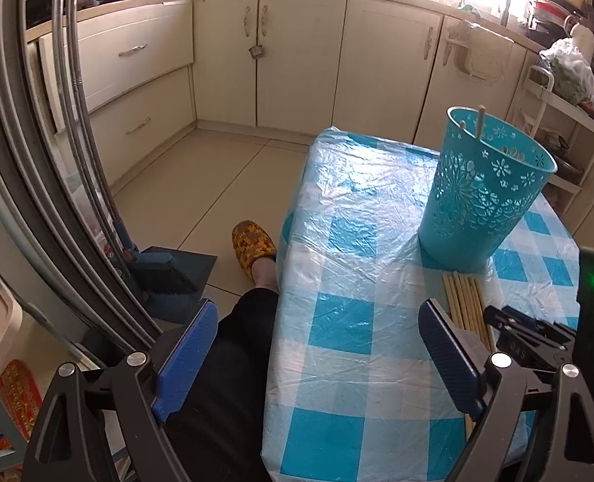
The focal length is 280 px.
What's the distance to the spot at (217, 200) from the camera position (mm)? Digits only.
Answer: 1021
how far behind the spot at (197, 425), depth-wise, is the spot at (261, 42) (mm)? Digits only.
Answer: 769
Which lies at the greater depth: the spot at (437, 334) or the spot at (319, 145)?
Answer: spot at (319, 145)
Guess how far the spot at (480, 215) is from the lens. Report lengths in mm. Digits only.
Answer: 222
